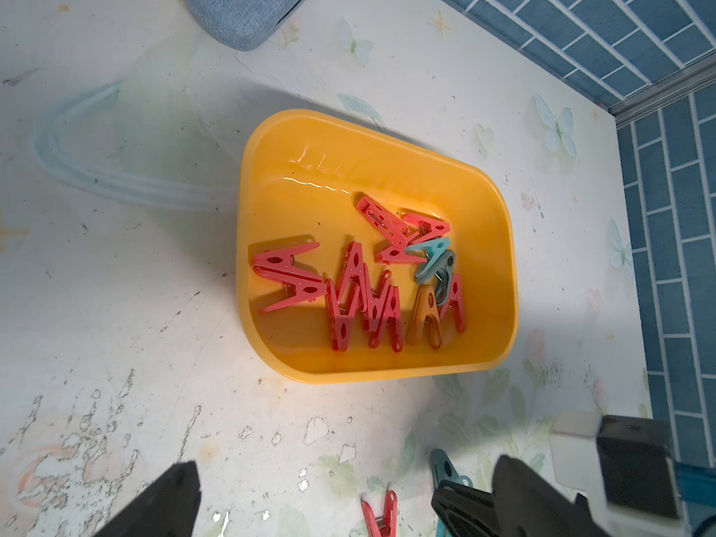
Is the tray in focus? Yes, reasonably sharp
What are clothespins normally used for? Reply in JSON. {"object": "clothespin", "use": "hanging laundry on a line"}
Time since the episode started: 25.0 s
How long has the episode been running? The episode has been running for 25.0 s.
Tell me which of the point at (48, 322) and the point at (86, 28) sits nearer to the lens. The point at (48, 322).
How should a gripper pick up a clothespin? Grip it gently across its sides so it doesn't spring open or slip.
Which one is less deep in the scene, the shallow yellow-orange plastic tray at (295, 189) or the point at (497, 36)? The shallow yellow-orange plastic tray at (295, 189).
